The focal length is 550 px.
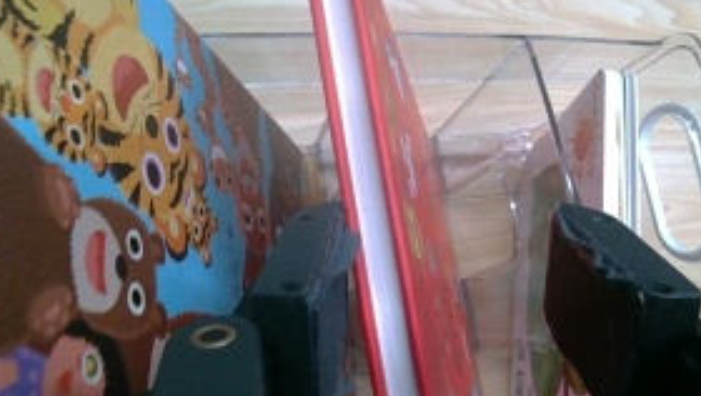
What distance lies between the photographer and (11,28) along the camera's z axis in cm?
8.9

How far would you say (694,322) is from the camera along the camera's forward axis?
0.07m

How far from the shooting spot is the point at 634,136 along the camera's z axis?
0.25m

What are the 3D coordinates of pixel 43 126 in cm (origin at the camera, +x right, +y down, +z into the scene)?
(-4.8, -1.1, 9.1)

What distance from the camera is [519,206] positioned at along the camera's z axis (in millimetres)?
324

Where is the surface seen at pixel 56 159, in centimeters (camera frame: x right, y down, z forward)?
(-4.7, -0.6, 9.2)

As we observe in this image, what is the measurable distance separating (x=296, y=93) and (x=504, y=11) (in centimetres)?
17.9

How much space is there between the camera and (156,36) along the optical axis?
0.14 meters

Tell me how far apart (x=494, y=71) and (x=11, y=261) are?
24.5 cm

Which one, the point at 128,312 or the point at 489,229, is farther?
the point at 489,229

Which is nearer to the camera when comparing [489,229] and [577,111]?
[577,111]

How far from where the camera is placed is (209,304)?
0.446 ft

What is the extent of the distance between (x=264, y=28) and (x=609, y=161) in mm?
237

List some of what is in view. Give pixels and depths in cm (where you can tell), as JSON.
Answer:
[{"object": "green caterpillar", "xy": [589, 126], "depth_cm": 26.5}, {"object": "red book", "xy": [416, 314]}]

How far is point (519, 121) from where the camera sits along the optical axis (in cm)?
30.7

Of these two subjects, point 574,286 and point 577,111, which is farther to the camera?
point 577,111

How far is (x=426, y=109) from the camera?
0.38 meters

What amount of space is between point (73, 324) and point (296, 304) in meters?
0.04
